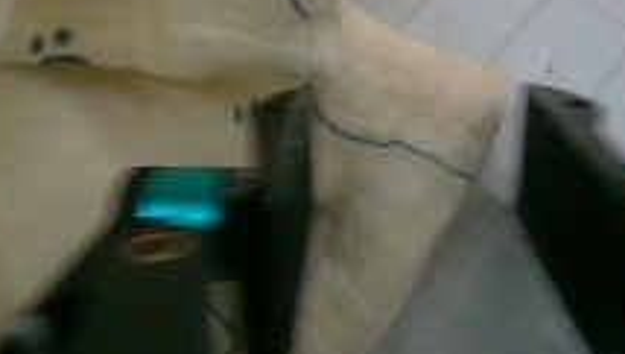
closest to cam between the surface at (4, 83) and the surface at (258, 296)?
The surface at (258, 296)

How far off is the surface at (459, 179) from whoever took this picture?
9.3 cm

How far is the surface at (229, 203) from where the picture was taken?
7.4 cm

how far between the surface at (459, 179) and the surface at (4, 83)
7.5 cm

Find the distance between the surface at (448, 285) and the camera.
10.3 cm

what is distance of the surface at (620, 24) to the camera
12.1 cm

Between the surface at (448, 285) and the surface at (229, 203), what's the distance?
4.5 cm

